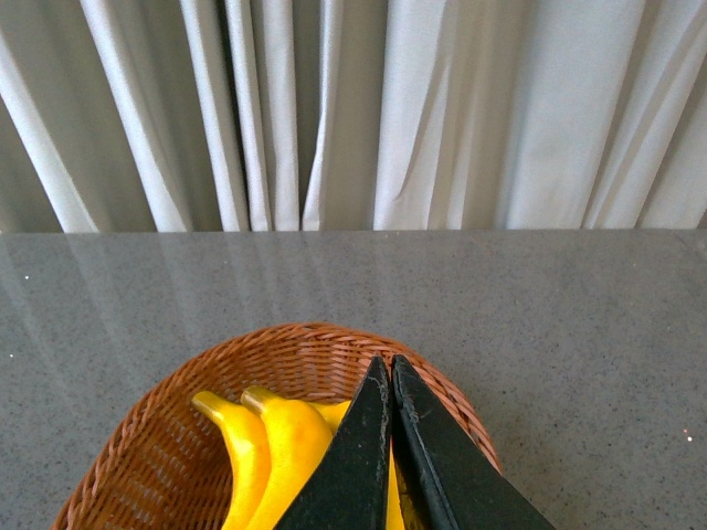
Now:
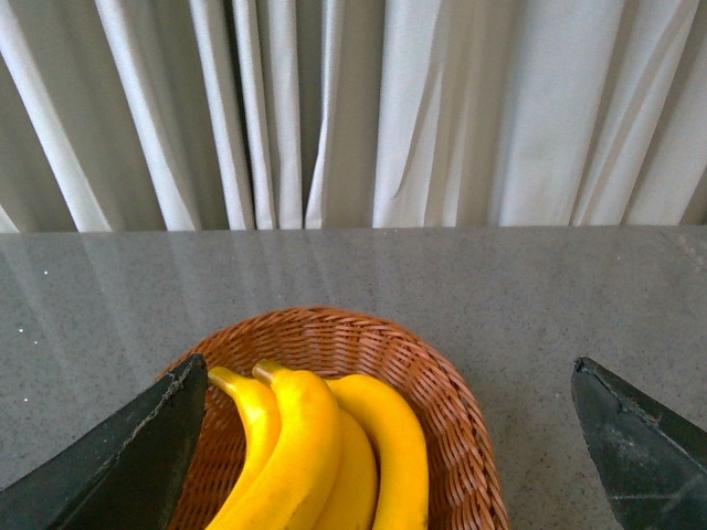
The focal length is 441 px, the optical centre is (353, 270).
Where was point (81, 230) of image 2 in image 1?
[66, 230]
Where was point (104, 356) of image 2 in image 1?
[84, 371]
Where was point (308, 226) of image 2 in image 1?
[306, 228]
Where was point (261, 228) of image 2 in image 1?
[255, 229]
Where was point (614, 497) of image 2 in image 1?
on the gripper
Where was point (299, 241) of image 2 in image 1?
[296, 244]
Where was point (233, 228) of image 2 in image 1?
[226, 229]
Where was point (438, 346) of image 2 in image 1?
[443, 363]
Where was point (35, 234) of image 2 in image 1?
[18, 235]
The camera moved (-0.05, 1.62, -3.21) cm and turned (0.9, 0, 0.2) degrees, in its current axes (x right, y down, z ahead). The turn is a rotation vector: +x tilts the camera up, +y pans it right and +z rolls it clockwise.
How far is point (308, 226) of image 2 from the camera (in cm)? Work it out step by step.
In image 1: (306, 228)
Lens distortion: small
Without the rotation = (306, 228) rotated by (-0.9, 0, -0.2) degrees = (306, 235)
Disparity in y = 235 - 226 = 9 px, too small to triangulate
Depth by eye: about 64.3 cm
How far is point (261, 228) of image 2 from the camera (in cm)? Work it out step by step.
In image 1: (255, 229)
Lens distortion: small
Without the rotation = (255, 229) rotated by (-0.9, 0, -0.2) degrees = (255, 236)
Disparity in y = 236 - 228 = 8 px, too small to triangulate
Depth by eye: about 64.9 cm
